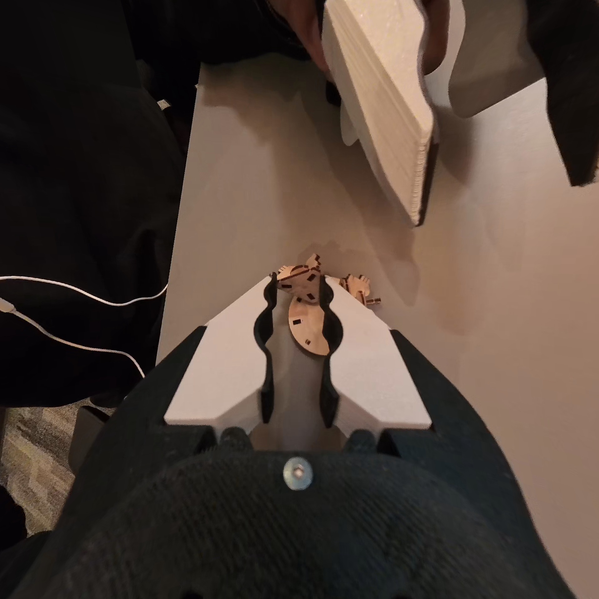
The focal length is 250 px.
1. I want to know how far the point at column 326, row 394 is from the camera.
0.077m
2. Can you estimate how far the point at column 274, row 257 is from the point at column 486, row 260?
0.136m
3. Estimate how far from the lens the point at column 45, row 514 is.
1.483m
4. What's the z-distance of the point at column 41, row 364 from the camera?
0.213m
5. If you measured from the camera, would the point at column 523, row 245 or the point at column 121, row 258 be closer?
The point at column 523, row 245
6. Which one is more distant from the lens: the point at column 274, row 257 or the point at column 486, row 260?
The point at column 274, row 257
